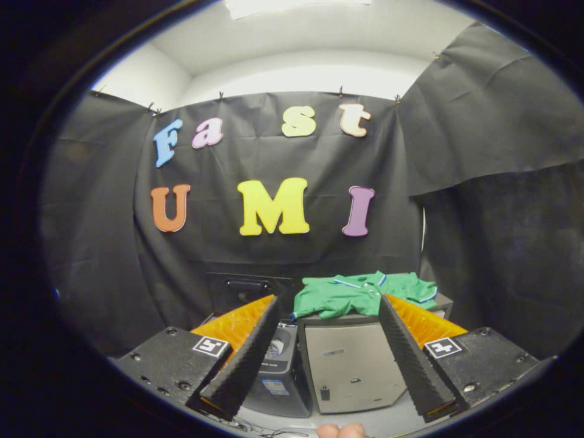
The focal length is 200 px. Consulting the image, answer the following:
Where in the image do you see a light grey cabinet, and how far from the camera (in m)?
[353,365], 0.369 m

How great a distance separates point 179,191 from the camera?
3.150 feet

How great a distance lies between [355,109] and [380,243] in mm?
882

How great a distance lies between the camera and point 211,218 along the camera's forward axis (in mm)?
979

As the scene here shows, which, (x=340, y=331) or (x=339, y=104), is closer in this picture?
(x=340, y=331)

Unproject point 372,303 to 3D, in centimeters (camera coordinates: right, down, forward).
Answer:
(18.1, 23.2, 39.6)

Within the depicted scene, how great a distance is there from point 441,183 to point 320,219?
603 mm

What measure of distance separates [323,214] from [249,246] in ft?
1.364

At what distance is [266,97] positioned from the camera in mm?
906

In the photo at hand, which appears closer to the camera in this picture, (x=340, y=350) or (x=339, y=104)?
(x=340, y=350)

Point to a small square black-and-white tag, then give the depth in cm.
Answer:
[210, 346], 6.6 cm

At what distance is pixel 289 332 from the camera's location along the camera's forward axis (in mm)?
626

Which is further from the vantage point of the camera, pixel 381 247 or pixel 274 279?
pixel 381 247

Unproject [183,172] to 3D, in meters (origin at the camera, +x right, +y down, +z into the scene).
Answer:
(-0.624, -0.290, 0.943)

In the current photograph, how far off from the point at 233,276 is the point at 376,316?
52.3cm

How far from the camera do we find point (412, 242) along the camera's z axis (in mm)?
864

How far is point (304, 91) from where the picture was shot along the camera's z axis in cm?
90.4

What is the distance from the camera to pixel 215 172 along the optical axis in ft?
3.107

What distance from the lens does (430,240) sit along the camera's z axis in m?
0.782
